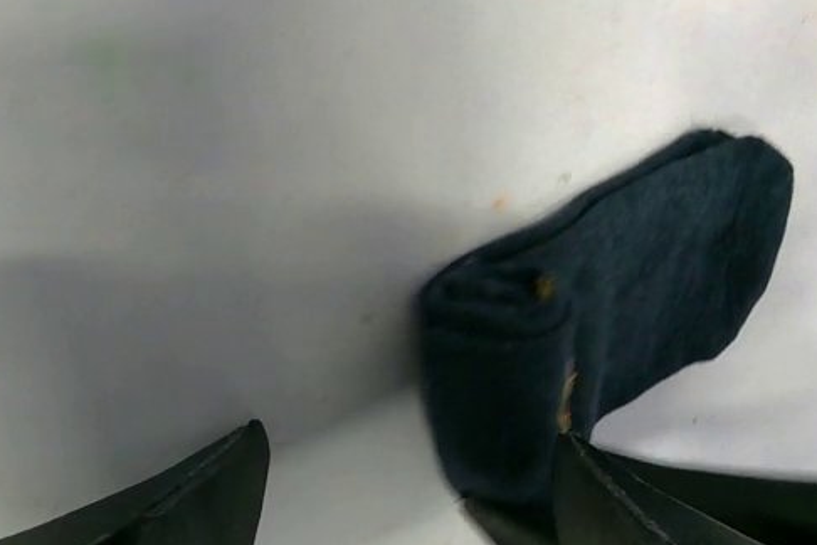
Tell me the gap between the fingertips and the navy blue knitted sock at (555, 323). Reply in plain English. Distance is 45 millimeters.
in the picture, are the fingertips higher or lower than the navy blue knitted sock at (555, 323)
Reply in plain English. In the picture, the fingertips appear lower than the navy blue knitted sock at (555, 323).
